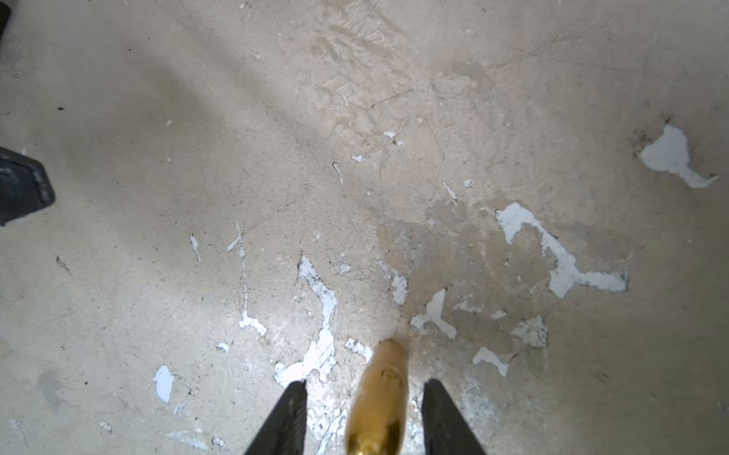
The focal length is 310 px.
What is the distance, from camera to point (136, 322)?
17.6 centimetres

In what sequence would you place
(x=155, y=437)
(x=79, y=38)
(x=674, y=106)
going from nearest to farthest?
(x=674, y=106)
(x=155, y=437)
(x=79, y=38)

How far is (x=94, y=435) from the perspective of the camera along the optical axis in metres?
0.176

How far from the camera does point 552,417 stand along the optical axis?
144mm

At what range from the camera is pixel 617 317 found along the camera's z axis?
0.467ft

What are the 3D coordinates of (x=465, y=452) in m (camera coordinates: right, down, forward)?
(0.021, 0.044, 0.067)

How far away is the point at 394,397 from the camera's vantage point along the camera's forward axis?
0.333 feet

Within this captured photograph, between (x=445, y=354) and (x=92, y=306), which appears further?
(x=92, y=306)

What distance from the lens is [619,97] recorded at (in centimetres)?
14.8

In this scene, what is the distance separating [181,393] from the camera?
17.0 centimetres

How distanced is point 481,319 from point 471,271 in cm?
2.2

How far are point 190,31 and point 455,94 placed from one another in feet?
0.523

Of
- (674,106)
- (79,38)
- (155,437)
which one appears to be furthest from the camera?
(79,38)

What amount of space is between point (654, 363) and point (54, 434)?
313 mm

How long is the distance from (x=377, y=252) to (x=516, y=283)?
0.222 ft

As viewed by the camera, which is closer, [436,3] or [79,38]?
[436,3]

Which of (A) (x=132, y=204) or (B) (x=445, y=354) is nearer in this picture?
(B) (x=445, y=354)

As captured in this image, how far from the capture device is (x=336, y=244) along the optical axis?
0.163 m

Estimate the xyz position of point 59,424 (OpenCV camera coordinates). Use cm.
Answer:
(-17.6, 10.5, 18.0)

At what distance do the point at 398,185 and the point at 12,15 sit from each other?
0.917 ft

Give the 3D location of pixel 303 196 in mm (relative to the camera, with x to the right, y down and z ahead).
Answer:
(-33, -16, 167)

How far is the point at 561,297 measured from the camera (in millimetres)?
146

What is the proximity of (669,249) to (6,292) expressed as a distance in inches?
14.23
